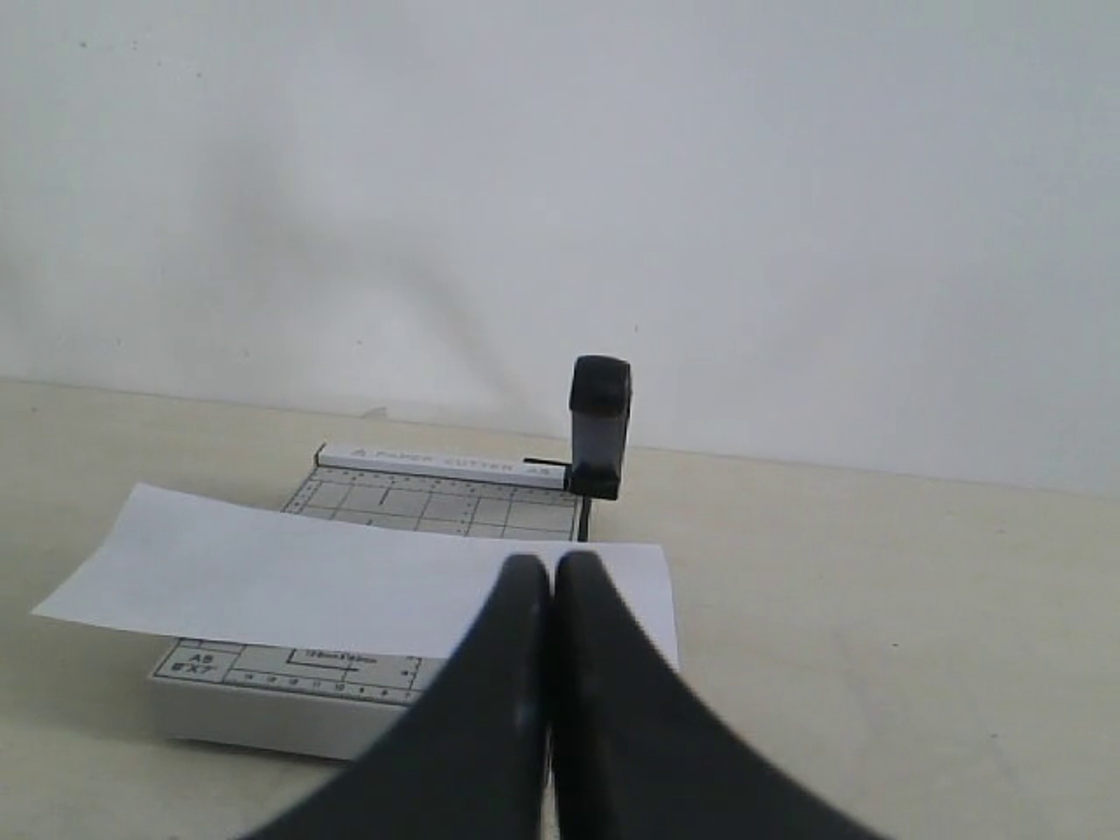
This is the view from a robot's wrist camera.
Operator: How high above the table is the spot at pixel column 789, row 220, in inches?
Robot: 7.6
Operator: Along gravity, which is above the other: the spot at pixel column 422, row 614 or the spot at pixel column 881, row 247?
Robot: spot at pixel column 881, row 247
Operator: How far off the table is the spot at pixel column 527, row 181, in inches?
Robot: 8.1
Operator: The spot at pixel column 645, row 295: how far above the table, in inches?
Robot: 5.1
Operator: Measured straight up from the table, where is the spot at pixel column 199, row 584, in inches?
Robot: 1.4
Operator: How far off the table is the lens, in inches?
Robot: 12.1
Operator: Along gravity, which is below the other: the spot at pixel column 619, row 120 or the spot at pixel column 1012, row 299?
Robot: spot at pixel column 1012, row 299
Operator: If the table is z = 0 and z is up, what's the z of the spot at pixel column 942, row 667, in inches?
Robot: 0.0
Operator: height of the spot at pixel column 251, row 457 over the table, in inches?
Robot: 0.0
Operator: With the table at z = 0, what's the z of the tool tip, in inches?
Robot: 9.2
